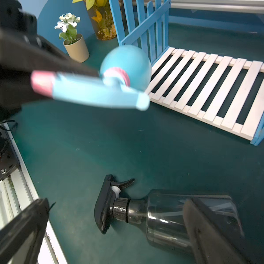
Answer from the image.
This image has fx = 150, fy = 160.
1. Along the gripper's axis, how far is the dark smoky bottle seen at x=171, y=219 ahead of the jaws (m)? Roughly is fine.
About 0.06 meters, forward only.
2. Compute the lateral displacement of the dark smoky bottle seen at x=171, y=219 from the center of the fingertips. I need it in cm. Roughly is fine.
Around 7 centimeters to the right.
